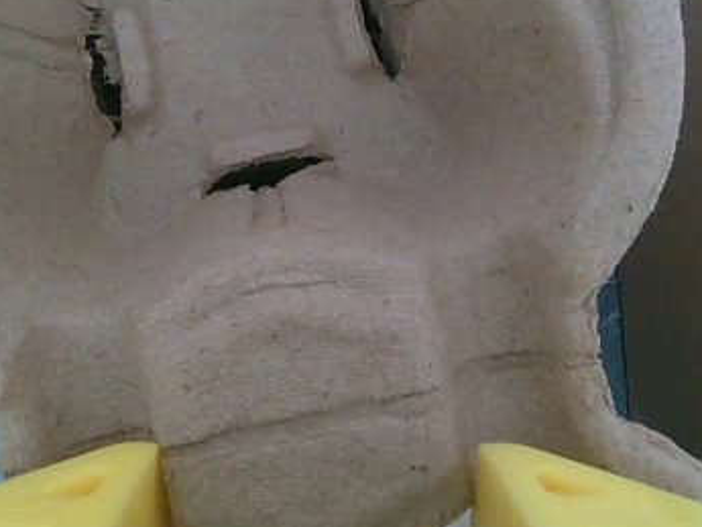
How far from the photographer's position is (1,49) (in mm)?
107

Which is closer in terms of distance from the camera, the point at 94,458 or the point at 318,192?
the point at 94,458

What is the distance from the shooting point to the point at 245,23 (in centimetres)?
13.1

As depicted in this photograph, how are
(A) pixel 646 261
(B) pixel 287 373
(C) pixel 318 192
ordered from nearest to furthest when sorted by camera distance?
(B) pixel 287 373 → (C) pixel 318 192 → (A) pixel 646 261

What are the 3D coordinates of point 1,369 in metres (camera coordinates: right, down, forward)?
(-0.039, 0.012, 0.087)

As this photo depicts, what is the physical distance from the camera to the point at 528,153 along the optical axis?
0.336ft

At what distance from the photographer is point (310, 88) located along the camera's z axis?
0.429 ft

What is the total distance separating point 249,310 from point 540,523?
0.115 ft

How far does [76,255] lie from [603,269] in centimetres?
6.9

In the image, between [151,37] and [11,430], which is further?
[151,37]

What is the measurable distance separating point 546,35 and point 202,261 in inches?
1.96

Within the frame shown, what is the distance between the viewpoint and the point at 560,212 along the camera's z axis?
3.63 inches

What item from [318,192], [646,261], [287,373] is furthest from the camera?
[646,261]

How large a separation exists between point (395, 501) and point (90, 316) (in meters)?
0.041

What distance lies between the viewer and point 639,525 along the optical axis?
75 mm

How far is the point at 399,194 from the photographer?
0.118m

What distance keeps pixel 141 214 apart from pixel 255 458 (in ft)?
0.174

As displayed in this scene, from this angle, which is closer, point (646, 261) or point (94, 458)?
point (94, 458)

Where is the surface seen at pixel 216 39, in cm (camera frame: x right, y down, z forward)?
(-2.3, -3.8, 13.1)

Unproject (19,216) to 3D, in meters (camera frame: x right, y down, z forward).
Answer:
(-0.045, -0.006, 0.106)

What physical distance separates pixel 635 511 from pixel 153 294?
0.056 metres

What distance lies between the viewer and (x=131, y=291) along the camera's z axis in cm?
10.0

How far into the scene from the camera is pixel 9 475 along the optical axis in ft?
0.295
